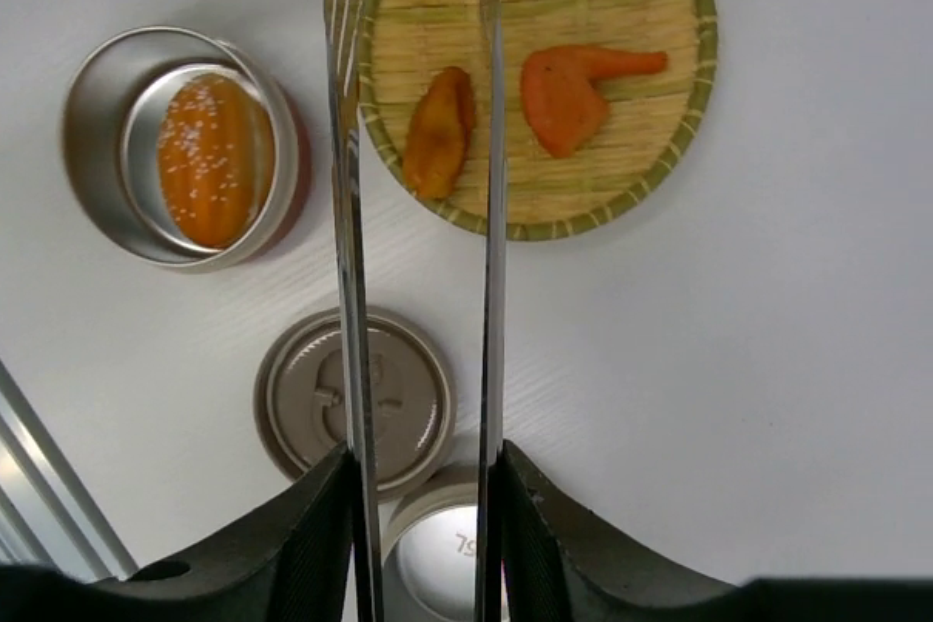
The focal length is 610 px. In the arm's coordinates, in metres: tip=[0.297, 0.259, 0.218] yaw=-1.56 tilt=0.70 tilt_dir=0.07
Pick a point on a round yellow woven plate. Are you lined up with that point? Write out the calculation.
Round yellow woven plate: at (420, 33)
Spot straight below the gripper: (444, 339)
Error right in the picture ≈ -0.013 m
Error up in the picture ≈ 0.158 m
Picture right, in the arm's axes = (cos(yaw), sin(yaw)) = (cos(-1.56), sin(-1.56)) = (0.011, -1.000)
Picture up, in the arm's axes = (-sin(yaw), cos(yaw)) = (1.000, 0.011)
Move = error right × picture right + error up × picture up = -0.013 × (0.011, -1.000) + 0.158 × (1.000, 0.011) = (0.158, 0.015) m
Target = tip + move = (0.297, 0.259) + (0.158, 0.015) = (0.455, 0.274) m
Length of the move = √(0.158² + 0.015²) = 0.159 m
Lined up (within 0.02 m)? 0.159 ≥ 0.02, so no
